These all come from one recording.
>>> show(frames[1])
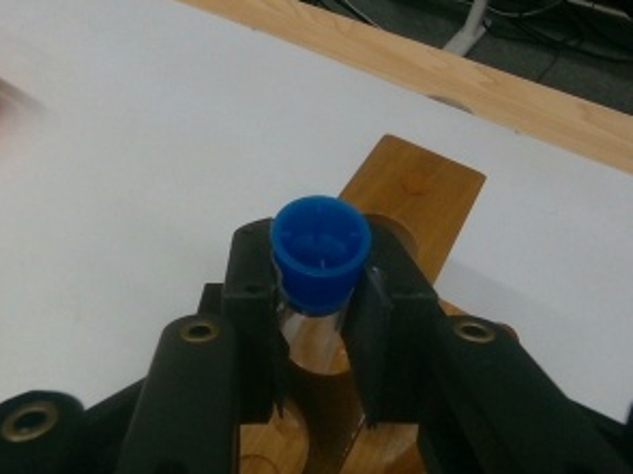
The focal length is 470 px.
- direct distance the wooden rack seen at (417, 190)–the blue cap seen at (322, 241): 0.067 metres
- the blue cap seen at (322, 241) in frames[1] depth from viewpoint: 0.086 metres
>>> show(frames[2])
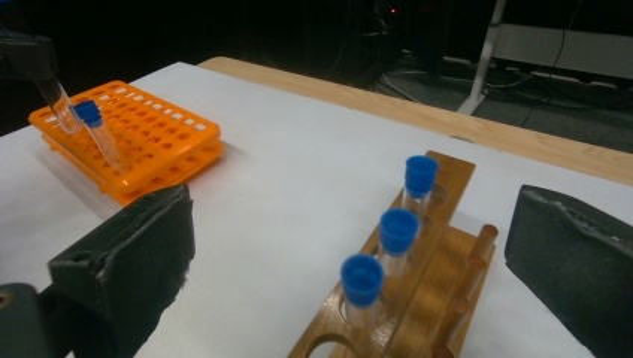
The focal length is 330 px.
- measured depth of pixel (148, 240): 0.067 metres
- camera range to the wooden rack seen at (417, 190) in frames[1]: 0.144 metres
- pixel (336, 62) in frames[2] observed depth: 1.601 metres
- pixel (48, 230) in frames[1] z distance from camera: 0.218 metres
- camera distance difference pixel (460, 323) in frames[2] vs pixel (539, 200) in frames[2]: 0.094 metres
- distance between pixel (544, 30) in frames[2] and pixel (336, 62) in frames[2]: 0.886 metres
